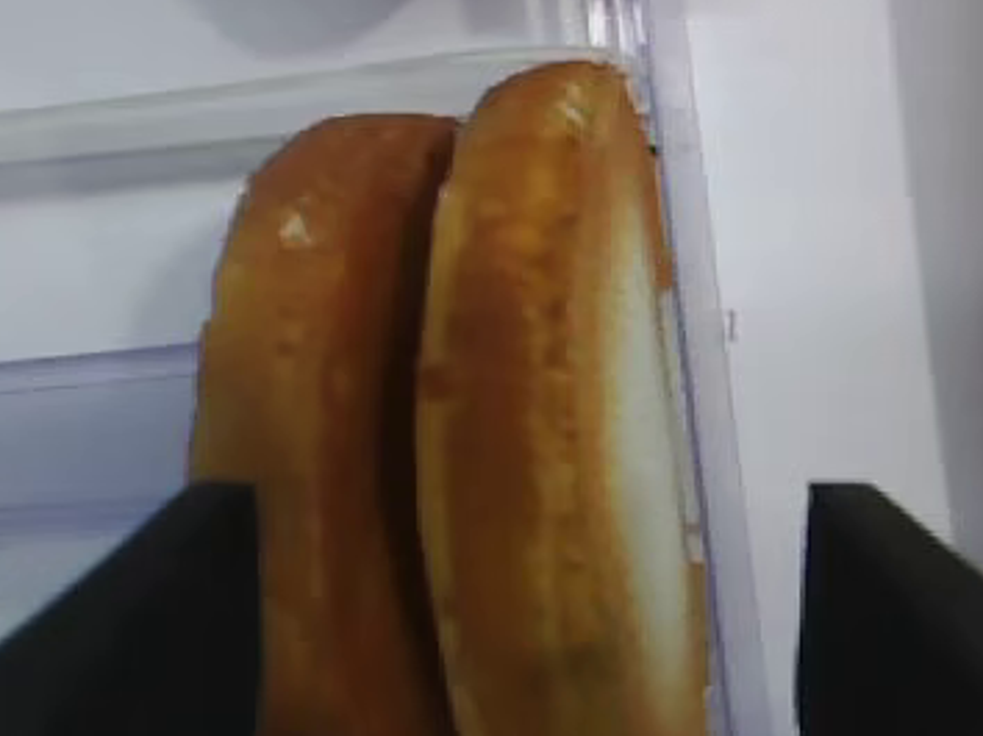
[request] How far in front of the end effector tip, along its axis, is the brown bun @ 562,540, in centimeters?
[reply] about 0.8 cm
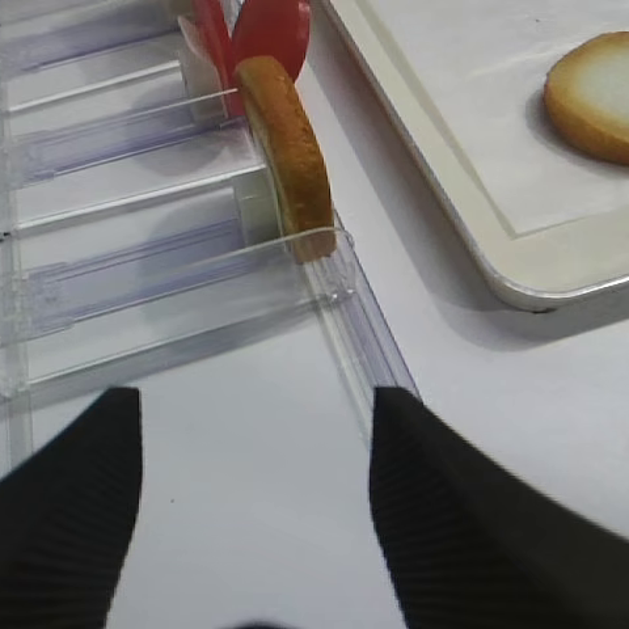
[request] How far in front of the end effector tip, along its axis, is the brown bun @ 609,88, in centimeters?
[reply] about 27.1 cm
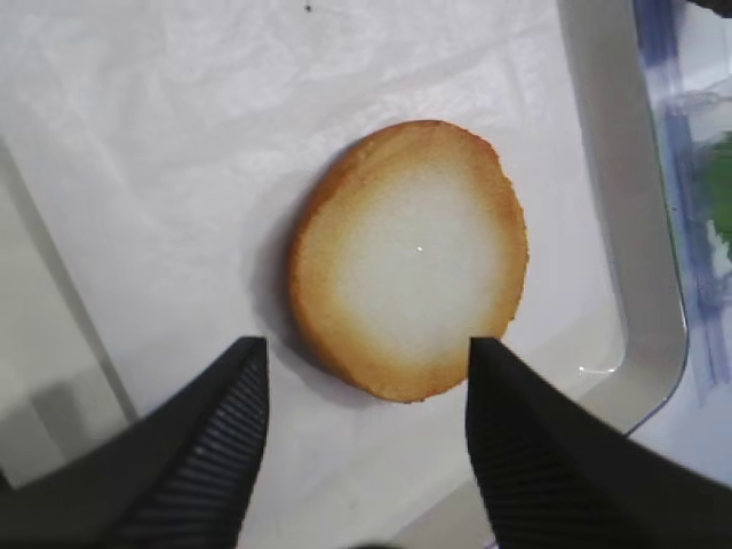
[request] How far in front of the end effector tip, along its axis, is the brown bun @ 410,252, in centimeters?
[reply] about 7.6 cm
